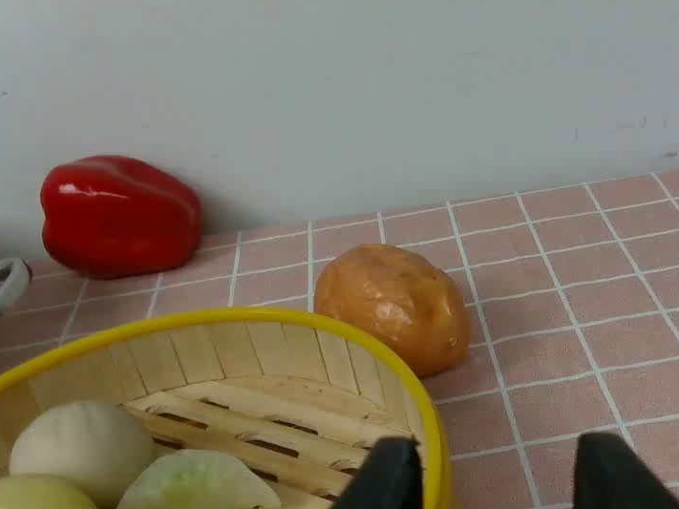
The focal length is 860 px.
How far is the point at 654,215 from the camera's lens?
523mm

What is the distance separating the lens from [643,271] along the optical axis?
475 millimetres

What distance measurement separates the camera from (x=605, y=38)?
0.550 metres

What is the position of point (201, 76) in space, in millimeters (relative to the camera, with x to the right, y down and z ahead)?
(-87, -113, 577)

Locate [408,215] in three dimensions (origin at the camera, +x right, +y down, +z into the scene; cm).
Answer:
(4.6, -2.6, 58.2)

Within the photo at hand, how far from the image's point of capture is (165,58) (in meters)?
0.572

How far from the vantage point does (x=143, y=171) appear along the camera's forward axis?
0.588 m

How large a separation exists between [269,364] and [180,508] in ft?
0.290

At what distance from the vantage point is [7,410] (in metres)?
0.380

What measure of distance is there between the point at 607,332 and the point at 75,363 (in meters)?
0.255

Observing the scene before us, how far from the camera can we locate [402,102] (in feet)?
1.900

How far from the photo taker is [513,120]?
0.582 metres

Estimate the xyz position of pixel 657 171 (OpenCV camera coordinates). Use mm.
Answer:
(226, -60, 596)

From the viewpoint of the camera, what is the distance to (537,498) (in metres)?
0.356

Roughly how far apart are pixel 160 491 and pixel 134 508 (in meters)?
0.011

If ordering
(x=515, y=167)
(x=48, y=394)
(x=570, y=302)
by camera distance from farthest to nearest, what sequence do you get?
(x=515, y=167)
(x=570, y=302)
(x=48, y=394)

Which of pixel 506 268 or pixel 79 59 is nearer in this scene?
pixel 506 268

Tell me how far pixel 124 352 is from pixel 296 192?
0.789ft

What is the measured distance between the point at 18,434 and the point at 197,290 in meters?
0.182

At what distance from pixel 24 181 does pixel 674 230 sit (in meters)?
0.428

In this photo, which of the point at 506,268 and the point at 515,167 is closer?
the point at 506,268

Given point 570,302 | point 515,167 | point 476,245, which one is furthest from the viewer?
point 515,167

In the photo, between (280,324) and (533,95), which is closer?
(280,324)
